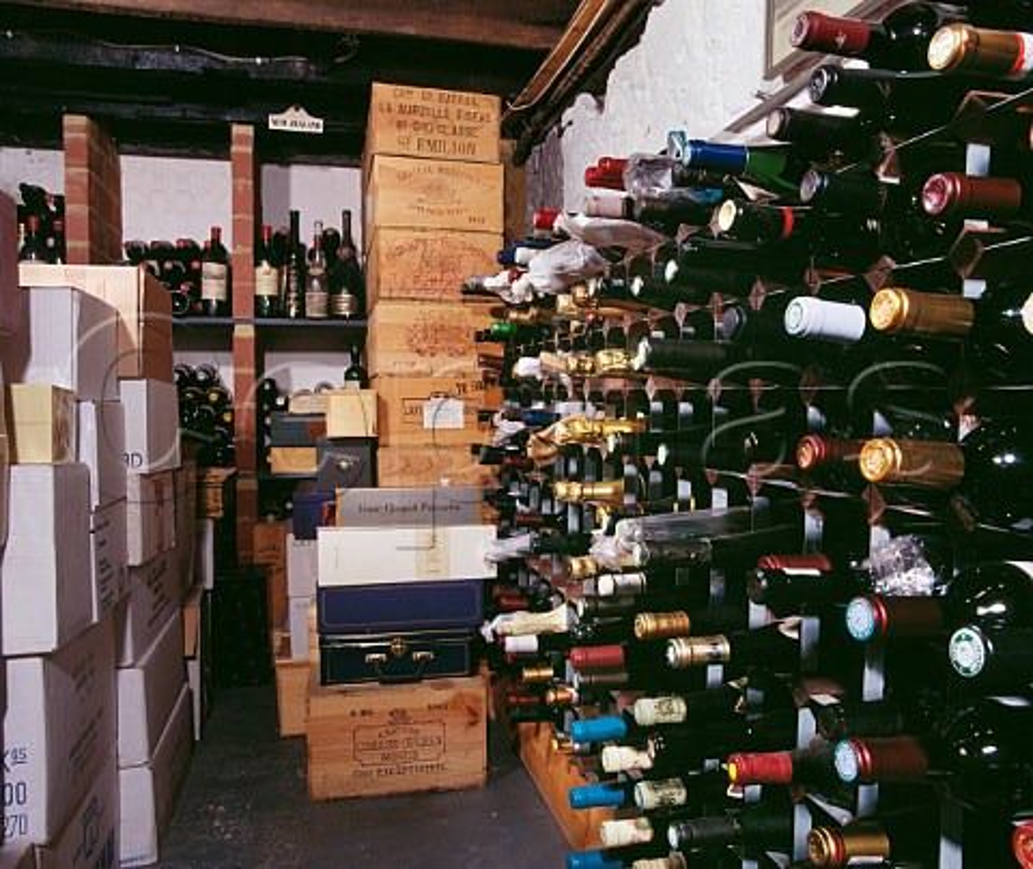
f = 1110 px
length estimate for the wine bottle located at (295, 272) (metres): 0.3
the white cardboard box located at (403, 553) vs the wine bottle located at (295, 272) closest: white cardboard box
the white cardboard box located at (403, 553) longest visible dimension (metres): 0.4
